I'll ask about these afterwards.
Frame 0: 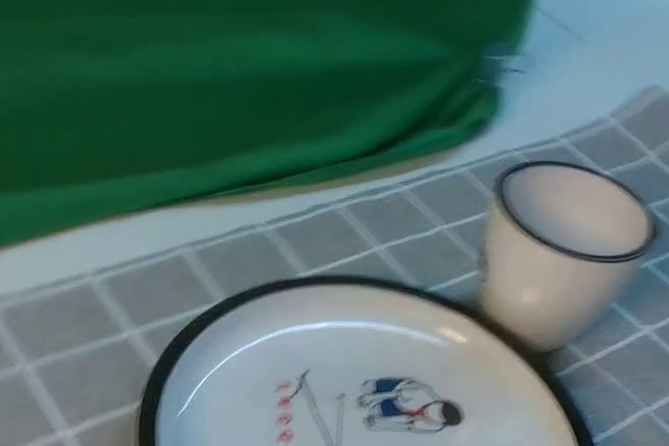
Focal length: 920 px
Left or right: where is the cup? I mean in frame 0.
Right.
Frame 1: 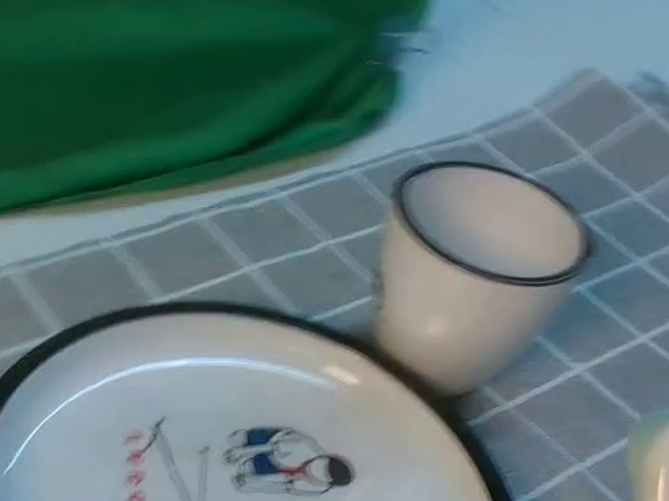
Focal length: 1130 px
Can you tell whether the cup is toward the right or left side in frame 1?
Right.
